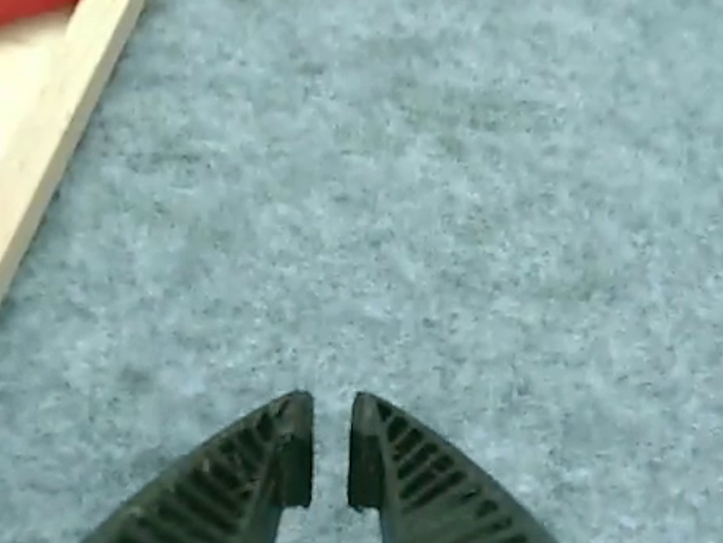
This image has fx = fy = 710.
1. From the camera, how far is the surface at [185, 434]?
roughly 13.9 cm
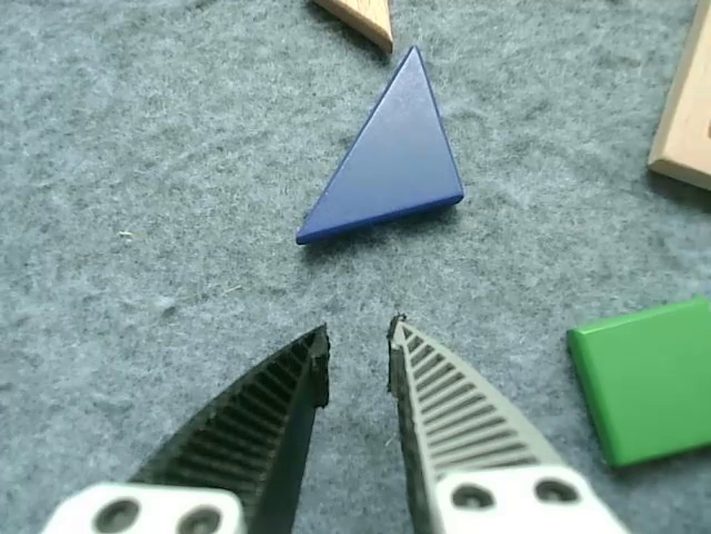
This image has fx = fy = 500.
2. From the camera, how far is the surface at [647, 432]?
roughly 12.2 cm
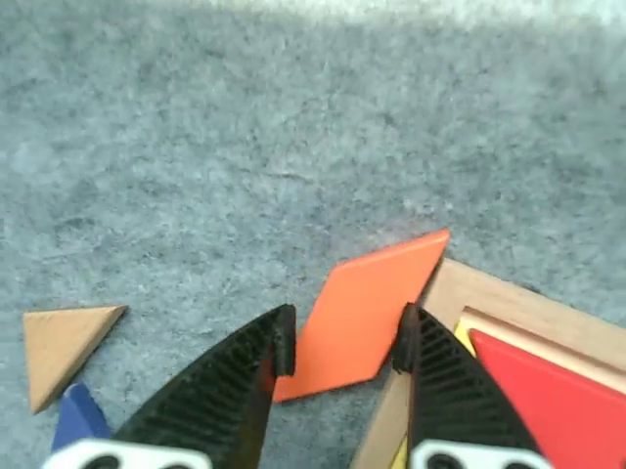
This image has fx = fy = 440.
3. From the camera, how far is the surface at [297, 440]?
roughly 14.3 cm
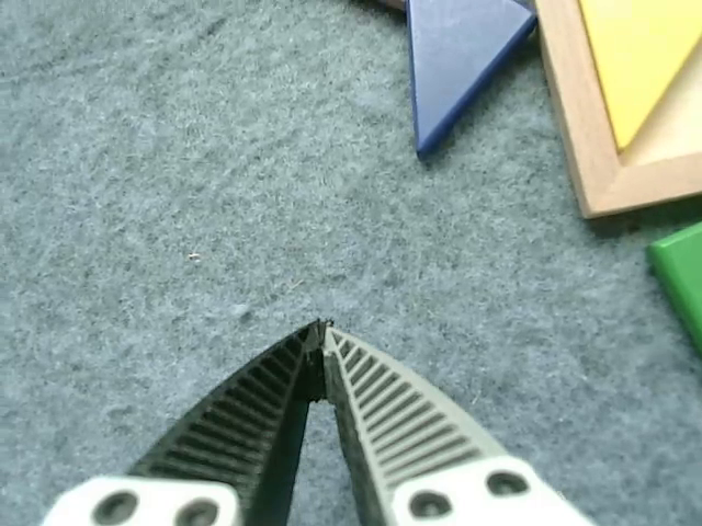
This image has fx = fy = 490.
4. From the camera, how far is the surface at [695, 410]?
roughly 11.9 cm
